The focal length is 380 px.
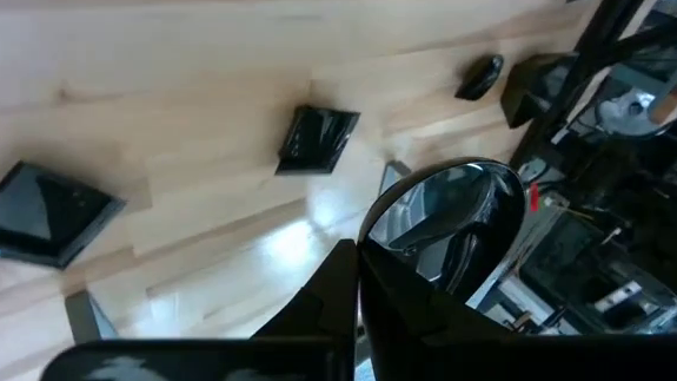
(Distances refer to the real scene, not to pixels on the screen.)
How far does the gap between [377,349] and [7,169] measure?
21.8 centimetres

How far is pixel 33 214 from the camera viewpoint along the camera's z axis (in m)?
0.205

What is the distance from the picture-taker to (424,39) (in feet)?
1.073

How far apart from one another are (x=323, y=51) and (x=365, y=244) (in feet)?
0.670

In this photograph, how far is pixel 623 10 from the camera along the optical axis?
0.489 meters

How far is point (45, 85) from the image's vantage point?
0.181 m

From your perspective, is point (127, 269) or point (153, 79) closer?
point (153, 79)

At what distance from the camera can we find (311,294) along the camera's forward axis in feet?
0.236

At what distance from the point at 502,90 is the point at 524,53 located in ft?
0.150

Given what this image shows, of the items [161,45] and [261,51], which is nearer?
[161,45]

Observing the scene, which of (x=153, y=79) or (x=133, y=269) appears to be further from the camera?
(x=133, y=269)

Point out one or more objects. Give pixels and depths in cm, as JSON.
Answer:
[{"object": "teardrop plate", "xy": [449, 215], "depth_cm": 13.9}]

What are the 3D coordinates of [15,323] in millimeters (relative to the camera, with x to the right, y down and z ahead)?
(-226, 93, 257)

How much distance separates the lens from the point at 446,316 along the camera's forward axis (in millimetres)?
64

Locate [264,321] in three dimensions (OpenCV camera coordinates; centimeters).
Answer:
(-9.4, 16.6, 47.9)

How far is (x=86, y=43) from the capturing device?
18.1cm

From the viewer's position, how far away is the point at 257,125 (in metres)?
0.277

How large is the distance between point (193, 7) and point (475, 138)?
40.0 cm
